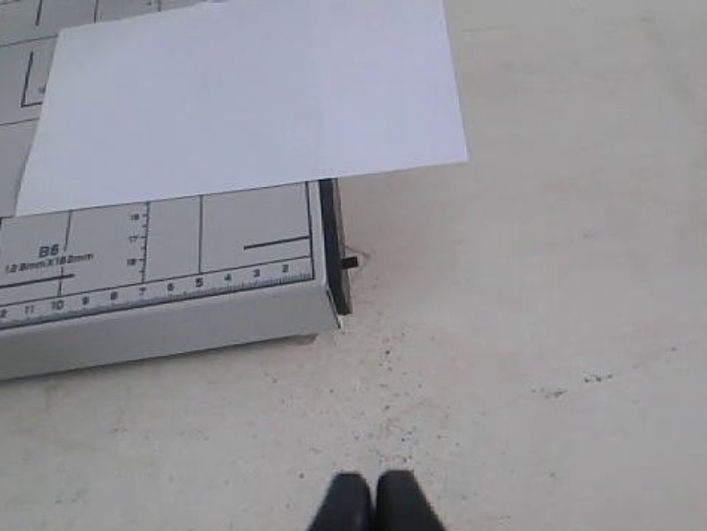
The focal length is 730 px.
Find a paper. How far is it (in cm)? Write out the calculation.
Location: (207, 97)
Edge pixels: (40, 118), (451, 69)
Size in pixels = sqrt((451 - 40)^2 + (118 - 69)^2) = 414 px
Real size: about 16.6 cm
Depth = focal length * real size / size in pixels = 730 * 16.6 / 414 = 29.3 cm
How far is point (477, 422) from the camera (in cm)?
24.9
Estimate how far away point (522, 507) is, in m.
0.234
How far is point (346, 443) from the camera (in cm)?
25.2
